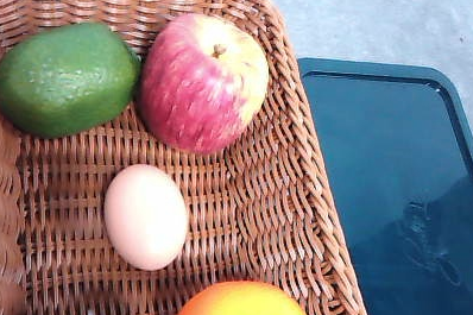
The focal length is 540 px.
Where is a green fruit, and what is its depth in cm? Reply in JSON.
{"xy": [63, 81], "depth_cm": 27.3}
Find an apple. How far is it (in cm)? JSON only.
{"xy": [203, 83], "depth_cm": 28.3}
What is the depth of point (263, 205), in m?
0.325
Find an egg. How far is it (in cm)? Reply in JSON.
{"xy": [145, 209], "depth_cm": 27.7}
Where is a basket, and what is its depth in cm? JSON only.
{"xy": [30, 262], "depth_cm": 28.5}
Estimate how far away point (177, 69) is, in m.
0.284
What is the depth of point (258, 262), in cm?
32.4
